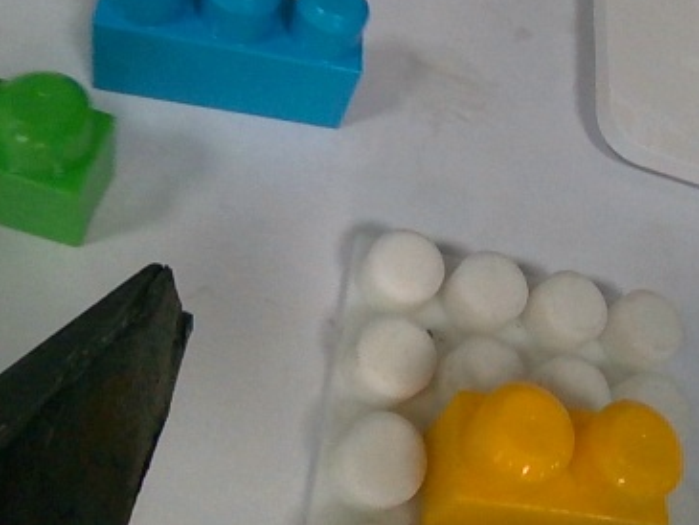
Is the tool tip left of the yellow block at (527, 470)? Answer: yes
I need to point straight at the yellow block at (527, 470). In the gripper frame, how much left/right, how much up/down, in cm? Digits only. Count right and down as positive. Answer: 1.8, 9.6
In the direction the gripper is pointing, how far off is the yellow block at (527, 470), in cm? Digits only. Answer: 4.6
